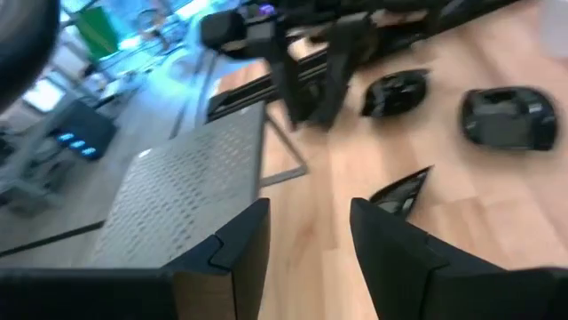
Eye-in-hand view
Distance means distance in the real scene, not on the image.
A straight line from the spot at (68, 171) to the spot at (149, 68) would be 1.7 m long.
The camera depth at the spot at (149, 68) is 4.0 m.
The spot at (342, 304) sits 0.3 m from the camera.
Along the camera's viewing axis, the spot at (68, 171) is 3.4 m out.
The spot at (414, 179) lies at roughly 0.3 m from the camera.
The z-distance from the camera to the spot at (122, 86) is 3.9 m.
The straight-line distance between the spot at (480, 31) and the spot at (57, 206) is 3.7 m.
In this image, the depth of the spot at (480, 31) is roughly 0.4 m.
